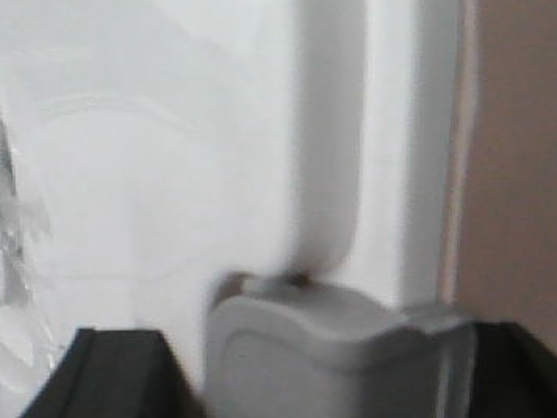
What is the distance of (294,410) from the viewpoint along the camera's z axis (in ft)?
0.297

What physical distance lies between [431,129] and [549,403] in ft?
0.110

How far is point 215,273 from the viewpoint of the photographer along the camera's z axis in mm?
106

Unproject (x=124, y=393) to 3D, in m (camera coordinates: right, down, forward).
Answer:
(-0.018, 0.022, 0.093)

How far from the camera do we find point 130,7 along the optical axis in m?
0.108

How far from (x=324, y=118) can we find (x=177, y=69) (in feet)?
0.088

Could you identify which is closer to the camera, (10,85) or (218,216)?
(218,216)

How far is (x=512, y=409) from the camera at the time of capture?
0.090 meters

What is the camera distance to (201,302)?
11.1cm

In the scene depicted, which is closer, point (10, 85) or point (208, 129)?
point (208, 129)

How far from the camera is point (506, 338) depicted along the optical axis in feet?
0.319

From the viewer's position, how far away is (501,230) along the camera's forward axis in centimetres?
9.8

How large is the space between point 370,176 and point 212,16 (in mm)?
28

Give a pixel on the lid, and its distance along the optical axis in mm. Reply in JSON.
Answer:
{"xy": [99, 97], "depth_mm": 111}

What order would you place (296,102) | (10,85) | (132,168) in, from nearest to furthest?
(296,102), (132,168), (10,85)

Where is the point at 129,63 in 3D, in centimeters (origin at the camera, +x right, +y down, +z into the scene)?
(-2.2, -2.2, 11.3)

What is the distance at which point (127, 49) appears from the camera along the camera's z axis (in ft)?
0.368
